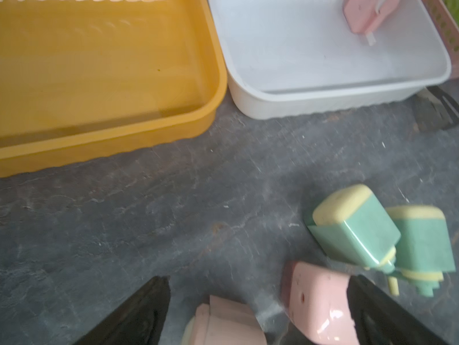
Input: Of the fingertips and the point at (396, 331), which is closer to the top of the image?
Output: the fingertips
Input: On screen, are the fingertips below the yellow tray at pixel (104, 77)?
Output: yes
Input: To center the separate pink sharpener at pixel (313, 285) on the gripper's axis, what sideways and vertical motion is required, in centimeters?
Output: 5.0 centimeters right / 6.8 centimeters down
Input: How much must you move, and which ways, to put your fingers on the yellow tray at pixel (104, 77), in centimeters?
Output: 19.4 centimeters left / 8.1 centimeters up / 20.9 centimeters forward
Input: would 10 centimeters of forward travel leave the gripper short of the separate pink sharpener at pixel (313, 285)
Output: no
